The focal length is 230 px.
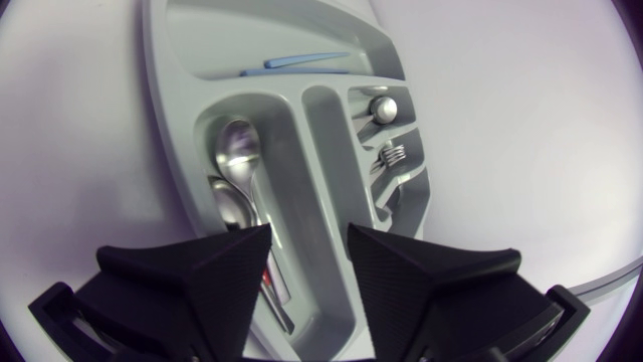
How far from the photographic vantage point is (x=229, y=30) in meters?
0.136

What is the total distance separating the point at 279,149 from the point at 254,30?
0.347 ft

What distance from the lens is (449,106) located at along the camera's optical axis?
49.6 cm

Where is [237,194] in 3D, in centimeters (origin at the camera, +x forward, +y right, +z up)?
(12.4, -4.2, -1.4)

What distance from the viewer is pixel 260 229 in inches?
4.14

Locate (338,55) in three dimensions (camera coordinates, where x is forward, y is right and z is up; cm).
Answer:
(26.4, 3.3, 14.4)

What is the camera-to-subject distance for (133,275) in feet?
0.126

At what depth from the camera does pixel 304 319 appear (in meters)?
0.158

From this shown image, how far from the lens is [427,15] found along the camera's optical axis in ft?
1.434

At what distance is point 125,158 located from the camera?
8.2 cm

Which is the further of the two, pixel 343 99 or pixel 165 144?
pixel 343 99

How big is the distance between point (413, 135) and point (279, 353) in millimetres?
346

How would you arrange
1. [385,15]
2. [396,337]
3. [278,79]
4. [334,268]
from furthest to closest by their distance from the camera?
[385,15], [334,268], [278,79], [396,337]

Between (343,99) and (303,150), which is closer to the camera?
(303,150)

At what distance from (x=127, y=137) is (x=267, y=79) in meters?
0.079

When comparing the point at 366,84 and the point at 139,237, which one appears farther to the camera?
the point at 366,84

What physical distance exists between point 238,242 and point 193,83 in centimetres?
6.8

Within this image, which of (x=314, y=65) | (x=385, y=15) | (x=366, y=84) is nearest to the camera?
(x=366, y=84)

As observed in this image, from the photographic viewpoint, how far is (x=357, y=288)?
6.02 inches

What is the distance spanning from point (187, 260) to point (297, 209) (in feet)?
0.303

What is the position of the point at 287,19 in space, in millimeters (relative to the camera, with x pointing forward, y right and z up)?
(174, -22, 135)

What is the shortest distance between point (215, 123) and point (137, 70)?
0.187 feet

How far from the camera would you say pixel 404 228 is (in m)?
0.282
